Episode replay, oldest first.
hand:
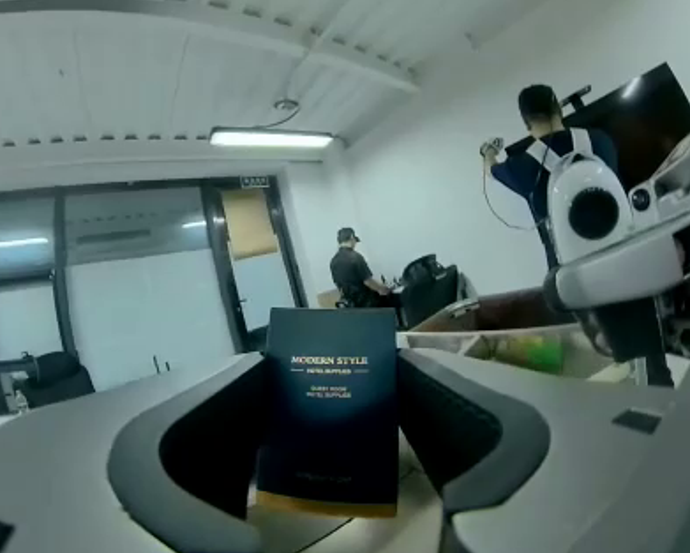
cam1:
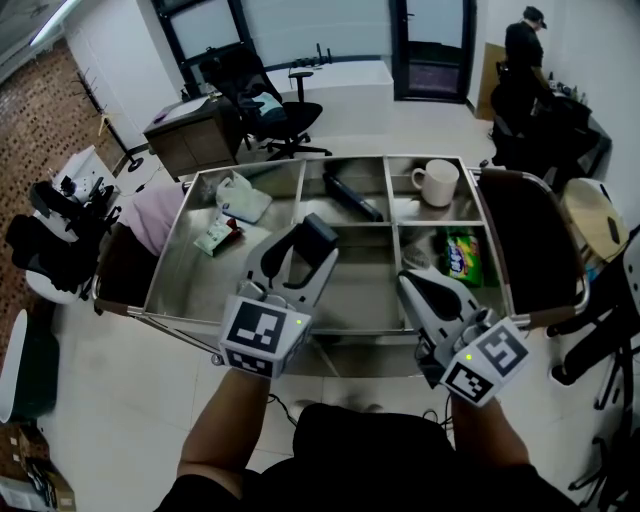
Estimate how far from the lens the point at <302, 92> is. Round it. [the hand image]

7ft

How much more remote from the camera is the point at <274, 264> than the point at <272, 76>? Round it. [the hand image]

4ft

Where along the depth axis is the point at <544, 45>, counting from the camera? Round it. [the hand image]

5ft

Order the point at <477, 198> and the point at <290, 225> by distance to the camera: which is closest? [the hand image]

the point at <477, 198>

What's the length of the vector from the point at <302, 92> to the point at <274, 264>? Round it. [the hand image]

7ft

